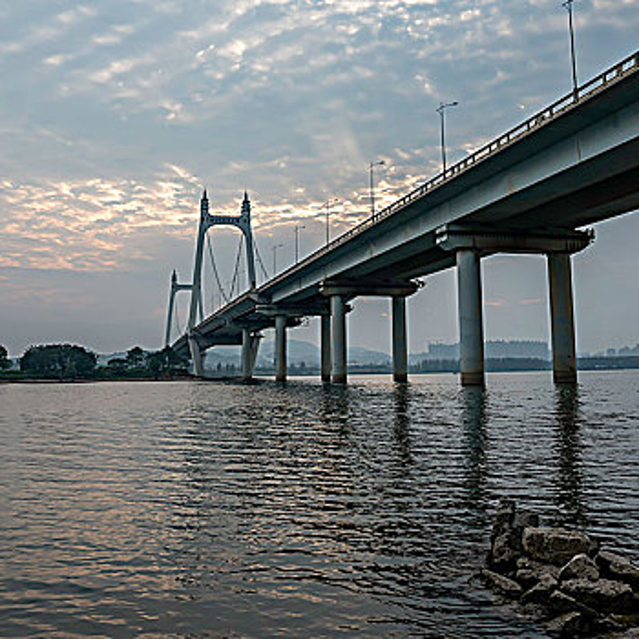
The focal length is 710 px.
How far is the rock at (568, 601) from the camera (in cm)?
754.9
